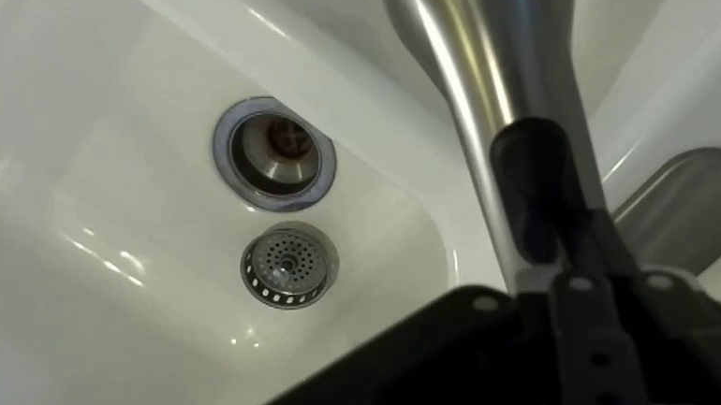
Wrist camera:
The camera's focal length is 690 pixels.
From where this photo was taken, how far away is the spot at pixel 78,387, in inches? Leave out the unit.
25.3
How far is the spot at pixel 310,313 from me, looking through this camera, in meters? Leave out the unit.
0.668
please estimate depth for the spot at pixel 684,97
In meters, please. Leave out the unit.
0.334
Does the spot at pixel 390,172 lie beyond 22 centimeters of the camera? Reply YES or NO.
YES
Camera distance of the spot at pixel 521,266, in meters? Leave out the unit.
0.160
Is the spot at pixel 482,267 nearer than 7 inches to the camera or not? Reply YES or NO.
NO
